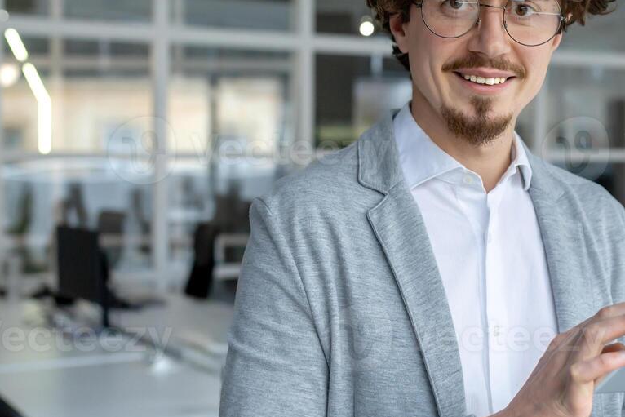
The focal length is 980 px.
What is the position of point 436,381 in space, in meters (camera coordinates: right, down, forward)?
(0.15, 0.21, 1.18)

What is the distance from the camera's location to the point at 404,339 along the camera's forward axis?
3.95ft

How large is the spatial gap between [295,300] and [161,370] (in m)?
3.22

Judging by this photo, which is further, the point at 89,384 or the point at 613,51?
the point at 613,51

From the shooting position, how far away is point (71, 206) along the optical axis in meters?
6.82

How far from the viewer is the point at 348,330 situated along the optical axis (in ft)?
3.93

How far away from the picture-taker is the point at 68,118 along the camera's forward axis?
6.81 m

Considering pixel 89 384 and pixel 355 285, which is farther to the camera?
pixel 89 384

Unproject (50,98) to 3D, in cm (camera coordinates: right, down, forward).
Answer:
(-173, -74, 674)

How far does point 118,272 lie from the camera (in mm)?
6977

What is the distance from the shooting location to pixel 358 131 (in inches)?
303

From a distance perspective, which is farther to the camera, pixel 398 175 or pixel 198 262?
pixel 198 262

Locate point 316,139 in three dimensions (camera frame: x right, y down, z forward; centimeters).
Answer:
(3, -53, 752)

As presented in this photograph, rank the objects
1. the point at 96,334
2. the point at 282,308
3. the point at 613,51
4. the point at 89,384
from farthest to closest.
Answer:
the point at 613,51 → the point at 96,334 → the point at 89,384 → the point at 282,308

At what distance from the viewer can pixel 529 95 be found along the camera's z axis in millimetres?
1268

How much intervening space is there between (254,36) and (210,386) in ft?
12.5

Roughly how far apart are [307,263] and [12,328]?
14.4 feet

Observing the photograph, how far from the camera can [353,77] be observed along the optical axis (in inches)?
301

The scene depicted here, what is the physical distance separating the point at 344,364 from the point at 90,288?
3.88m

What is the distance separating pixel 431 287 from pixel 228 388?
0.27 m

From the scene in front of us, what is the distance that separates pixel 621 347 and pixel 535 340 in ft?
1.06

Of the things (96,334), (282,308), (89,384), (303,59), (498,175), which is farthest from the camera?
(303,59)

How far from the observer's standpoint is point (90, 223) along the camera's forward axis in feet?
22.5
